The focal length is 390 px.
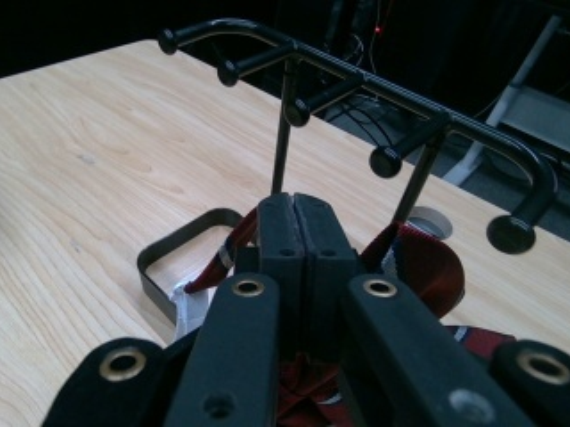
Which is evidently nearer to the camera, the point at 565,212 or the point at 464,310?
the point at 464,310

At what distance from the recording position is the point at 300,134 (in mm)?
502

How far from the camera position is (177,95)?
533mm

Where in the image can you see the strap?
(424, 262)

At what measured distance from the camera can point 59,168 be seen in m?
0.392

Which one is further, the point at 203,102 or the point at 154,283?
the point at 203,102

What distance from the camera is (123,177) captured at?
395 millimetres

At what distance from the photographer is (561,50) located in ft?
4.752

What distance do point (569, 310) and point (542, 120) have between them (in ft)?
4.245

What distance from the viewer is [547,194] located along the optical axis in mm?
139

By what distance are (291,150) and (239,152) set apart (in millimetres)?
64

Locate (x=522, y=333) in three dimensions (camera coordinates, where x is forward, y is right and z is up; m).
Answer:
(0.327, 0.193, -0.098)

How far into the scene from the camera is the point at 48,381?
24.2 centimetres

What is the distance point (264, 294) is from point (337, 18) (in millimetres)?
1698

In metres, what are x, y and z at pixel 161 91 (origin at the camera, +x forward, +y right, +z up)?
(0.532, -0.174, 0.171)

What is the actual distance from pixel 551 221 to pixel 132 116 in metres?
1.550

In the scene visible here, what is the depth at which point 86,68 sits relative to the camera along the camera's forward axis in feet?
1.818

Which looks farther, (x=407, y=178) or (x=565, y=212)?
(x=565, y=212)
